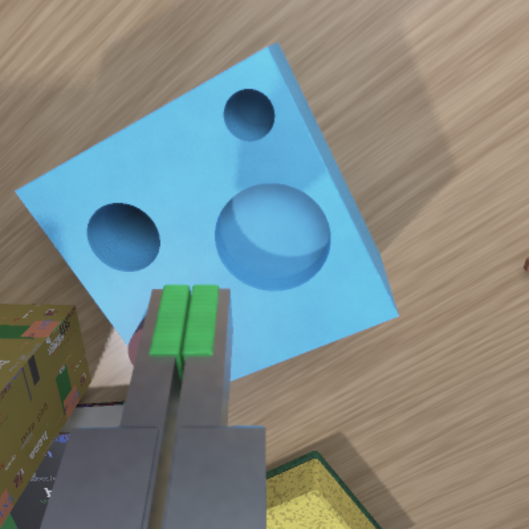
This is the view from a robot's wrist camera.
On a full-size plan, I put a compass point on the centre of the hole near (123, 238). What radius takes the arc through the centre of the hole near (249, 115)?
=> 7.3 centimeters
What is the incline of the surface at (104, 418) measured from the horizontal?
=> 90 deg
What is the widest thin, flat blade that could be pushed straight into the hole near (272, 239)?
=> 4.7 centimeters
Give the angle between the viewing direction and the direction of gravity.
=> 26 deg
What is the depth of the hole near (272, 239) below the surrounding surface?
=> 1.4 centimeters
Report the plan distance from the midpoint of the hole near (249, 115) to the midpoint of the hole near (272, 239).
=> 5.0 centimeters
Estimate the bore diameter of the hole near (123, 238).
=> 3.1 centimeters
